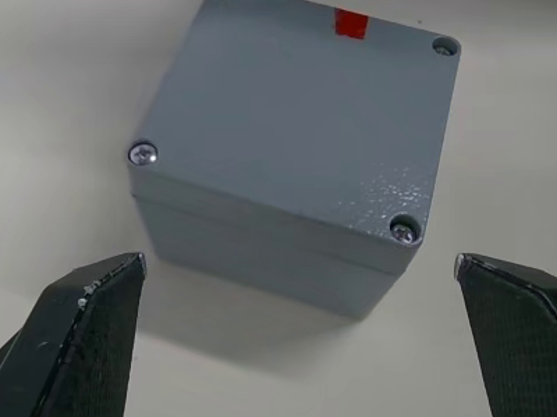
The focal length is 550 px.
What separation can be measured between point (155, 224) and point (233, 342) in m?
0.045

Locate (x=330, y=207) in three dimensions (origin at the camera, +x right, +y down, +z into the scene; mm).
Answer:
(12, 0, 135)

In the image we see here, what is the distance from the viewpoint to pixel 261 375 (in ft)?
0.549

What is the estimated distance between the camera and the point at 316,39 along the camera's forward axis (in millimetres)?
162

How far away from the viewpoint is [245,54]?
0.514 feet

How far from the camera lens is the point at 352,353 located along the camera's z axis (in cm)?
17.2

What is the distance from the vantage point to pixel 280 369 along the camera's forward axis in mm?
169

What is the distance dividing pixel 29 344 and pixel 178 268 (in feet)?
0.395

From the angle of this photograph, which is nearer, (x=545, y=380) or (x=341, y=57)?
(x=545, y=380)

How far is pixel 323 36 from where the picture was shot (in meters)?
0.163

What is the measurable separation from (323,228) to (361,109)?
37 millimetres

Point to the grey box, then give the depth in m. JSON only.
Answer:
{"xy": [293, 145], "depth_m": 0.143}

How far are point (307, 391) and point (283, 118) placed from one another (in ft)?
0.268

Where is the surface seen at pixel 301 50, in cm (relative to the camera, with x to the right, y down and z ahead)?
(0.6, -4.5, 16.0)

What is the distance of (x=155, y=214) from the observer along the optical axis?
0.155 meters

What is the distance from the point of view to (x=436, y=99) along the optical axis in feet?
0.507

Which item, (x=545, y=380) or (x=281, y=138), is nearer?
(x=545, y=380)
